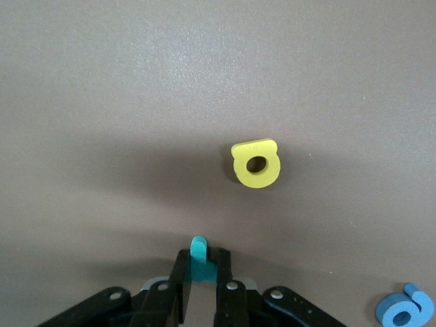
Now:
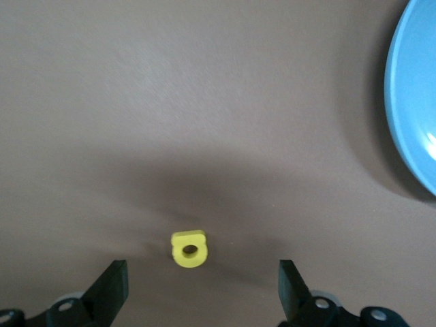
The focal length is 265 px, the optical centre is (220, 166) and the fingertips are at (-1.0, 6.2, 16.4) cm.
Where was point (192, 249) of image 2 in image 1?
[260, 164]
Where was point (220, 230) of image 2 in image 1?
[293, 138]
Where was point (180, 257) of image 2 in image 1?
[245, 175]
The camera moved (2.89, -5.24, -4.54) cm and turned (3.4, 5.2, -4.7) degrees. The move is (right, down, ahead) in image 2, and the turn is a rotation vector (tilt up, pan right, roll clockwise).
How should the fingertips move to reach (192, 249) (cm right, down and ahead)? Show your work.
Same point in image 1: (260, 164)
Lens distortion: small
With the camera's turn undone = (260, 164) rotated by (-3.4, -5.2, 4.7) degrees = (235, 182)
Disparity in y = 182 - 249 = -67 px
Pixels from centre = 182 - 166 = 16 px
Depth = (focal length * move down - pixels from centre * move ahead) / disparity = (265 * (-5.24) - 16 * (-4.54)) / (-67) = (-1388.6 - (-72.64)) / (-67) = -1315.96 / (-67) = 19.6 cm
Right of the camera = (x - centre x) * depth / focal length = (192 - 220) * 19.6 / 265 = -2.1 cm
Down from the camera = (y - centre y) * depth / focal length = (249 - 166) * 19.6 / 265 = 6.1 cm
Offset = (right, down, depth) - fingertips = (-2.1, 6.1, 19.6) - (-1.0, 6.2, 16.4) = (-1.1, -0.1, 3.2) cm
Is that point where the fingertips would close? no
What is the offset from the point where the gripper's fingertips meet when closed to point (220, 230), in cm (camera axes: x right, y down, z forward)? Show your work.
Same point in image 1: (293, 138)
Lens distortion: small
With the camera's turn undone = (293, 138) rotated by (-3.4, -5.2, 4.7) degrees = (269, 159)
Disparity in y = 159 - 230 = -71 px
Pixels from centre = 159 - 166 = -7 px
Depth = (focal length * move down - pixels from centre * move ahead) / disparity = (265 * (-5.24) - (-7) * (-4.54)) / (-71) = (-1388.6 - 31.78) / (-71) = -1420.38 / (-71) = 20.0 cm
Right of the camera = (x - centre x) * depth / focal length = (220 - 220) * 20.0 / 265 = 0.0 cm
Down from the camera = (y - centre y) * depth / focal length = (230 - 166) * 20.0 / 265 = 4.8 cm
Offset = (right, down, depth) - fingertips = (0.0, 4.8, 20.0) - (-1.0, 6.2, 16.4) = (1.0, -1.4, 3.6) cm
Is that point where the fingertips would close? no
